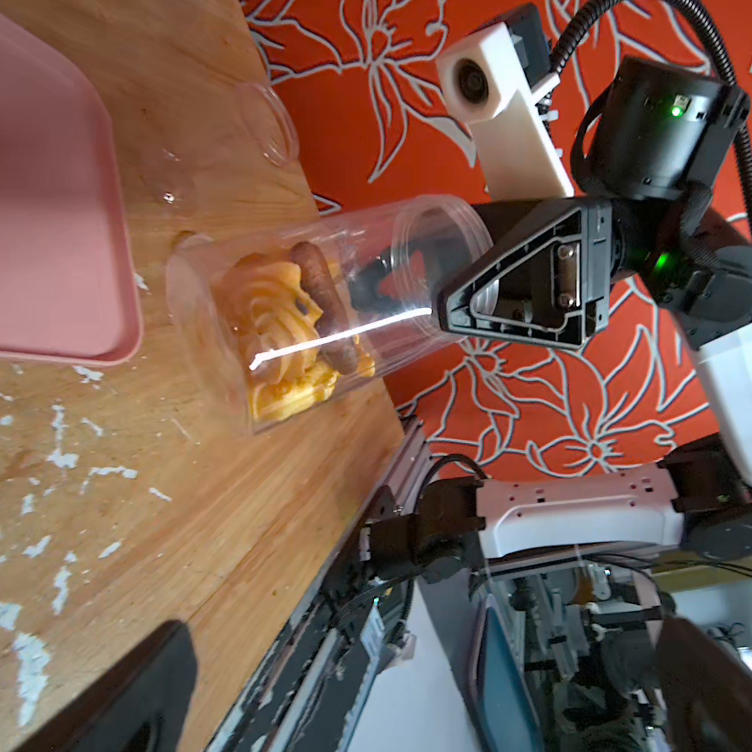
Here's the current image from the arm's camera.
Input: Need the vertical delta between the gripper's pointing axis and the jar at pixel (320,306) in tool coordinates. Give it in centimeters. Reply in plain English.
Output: The jar at pixel (320,306) is 3.0 centimeters up.
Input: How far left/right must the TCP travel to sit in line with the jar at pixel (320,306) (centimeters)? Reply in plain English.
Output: 3.6 centimeters to the left, more or less.
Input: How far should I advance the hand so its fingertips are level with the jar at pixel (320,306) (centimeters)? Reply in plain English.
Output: About 10.4 centimeters along the axis.
